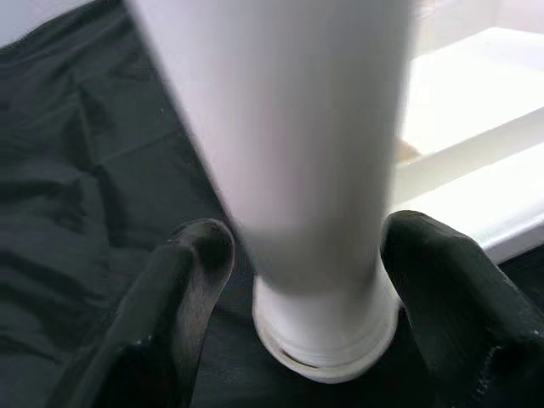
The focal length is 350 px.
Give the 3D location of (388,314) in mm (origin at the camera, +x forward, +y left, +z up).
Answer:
(113, -37, -37)

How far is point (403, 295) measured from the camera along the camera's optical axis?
0.278 ft

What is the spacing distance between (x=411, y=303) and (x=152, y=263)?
2.31 inches

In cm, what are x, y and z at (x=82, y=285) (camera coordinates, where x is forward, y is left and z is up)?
(19.9, 11.1, -4.7)

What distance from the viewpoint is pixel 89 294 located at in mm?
194

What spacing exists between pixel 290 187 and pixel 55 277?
0.654 ft

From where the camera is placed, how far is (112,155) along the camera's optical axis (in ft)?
0.868

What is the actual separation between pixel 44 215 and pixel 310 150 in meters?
0.247

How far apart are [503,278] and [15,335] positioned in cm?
23.2

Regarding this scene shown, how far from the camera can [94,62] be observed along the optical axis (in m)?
0.382

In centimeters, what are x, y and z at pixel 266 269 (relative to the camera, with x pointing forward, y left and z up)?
(9.3, 0.2, -1.8)

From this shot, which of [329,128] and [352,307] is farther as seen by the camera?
[352,307]

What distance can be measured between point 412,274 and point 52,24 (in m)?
0.489

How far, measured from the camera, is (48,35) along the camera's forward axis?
1.339 feet

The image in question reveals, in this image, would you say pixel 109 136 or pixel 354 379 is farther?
pixel 109 136

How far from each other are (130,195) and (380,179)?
0.644ft

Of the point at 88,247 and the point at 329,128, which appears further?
the point at 88,247

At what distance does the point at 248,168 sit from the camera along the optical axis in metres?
0.067

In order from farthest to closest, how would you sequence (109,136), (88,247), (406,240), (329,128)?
(109,136)
(88,247)
(406,240)
(329,128)

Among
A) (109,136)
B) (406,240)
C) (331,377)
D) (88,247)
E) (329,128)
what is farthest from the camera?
(109,136)

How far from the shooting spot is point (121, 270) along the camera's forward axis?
0.648 feet

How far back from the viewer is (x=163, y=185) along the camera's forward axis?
0.231 meters

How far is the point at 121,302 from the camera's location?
0.201 feet
